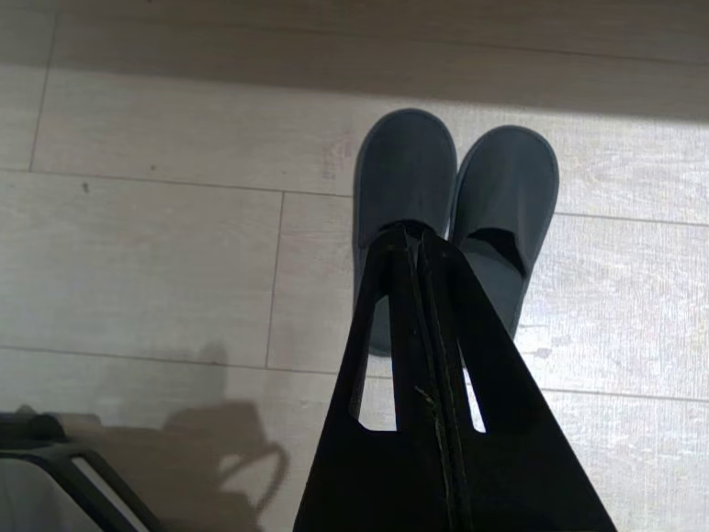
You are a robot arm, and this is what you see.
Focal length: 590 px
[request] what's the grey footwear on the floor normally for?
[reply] Wearing on your feet indoors
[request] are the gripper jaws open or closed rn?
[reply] The gripper jaws are closed or nearly closed, with their tips together.
[request] Which sits in front relative to the camera, the surface at (36, 513) or the surface at (327, 178)?
[reply] the surface at (36, 513)
[request] depth from camera for the surface at (94, 170)
[reply] approximately 67.3 centimetres
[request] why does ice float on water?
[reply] Ice is less dense than liquid water because water expands as it freezes.
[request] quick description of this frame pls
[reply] A black gripper points down at a pair of dark grey slippers on a light wood-look floor, with shadows and part of a black-edged object at the lower left.
